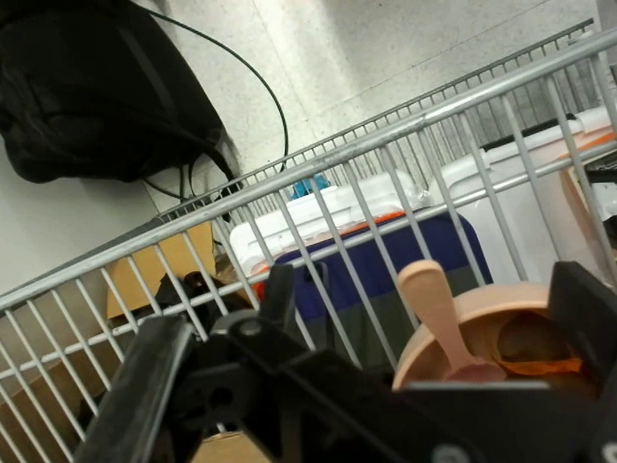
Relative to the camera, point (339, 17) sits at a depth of 88.9 centimeters.
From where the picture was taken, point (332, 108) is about 93.3 centimeters away.
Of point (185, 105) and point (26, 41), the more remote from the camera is point (185, 105).
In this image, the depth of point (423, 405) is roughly 9.4 centimeters.
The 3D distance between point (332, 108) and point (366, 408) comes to 89.2 centimeters.
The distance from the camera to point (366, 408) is 8.7 centimeters.
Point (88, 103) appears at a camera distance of 65.7 centimeters.
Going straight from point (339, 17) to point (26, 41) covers 51.9 centimeters.
